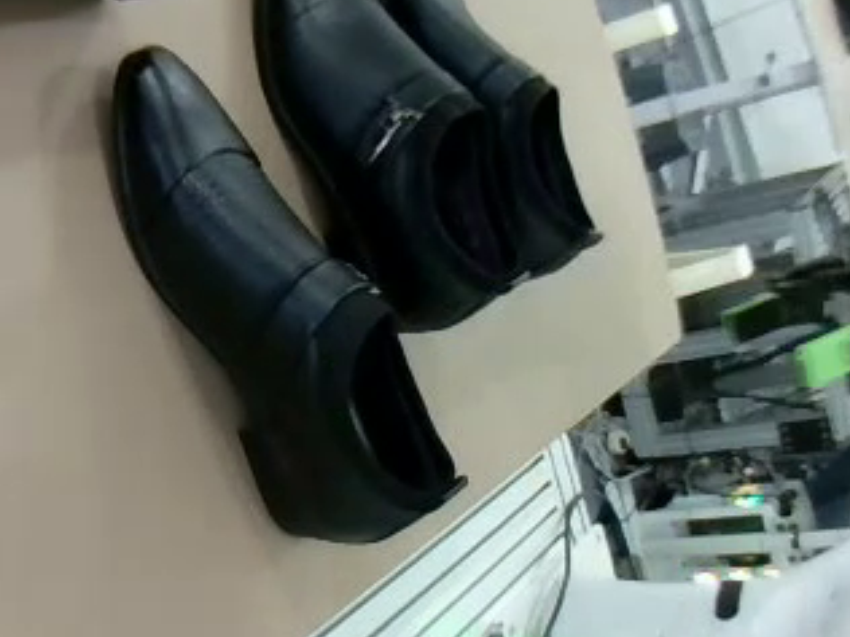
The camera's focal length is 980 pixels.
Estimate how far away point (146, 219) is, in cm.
46.1
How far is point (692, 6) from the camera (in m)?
3.241
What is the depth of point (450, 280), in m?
0.544
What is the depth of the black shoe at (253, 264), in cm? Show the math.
Real size ≈ 27.2 cm
Opposite edges: (141, 52), (393, 530)
Apparent size = sqrt((393 - 141)^2 + (530 - 52)^2) = 540 px
Depth = focal length * real size / apparent size = 980 * 27.2 / 540 = 49.4 cm
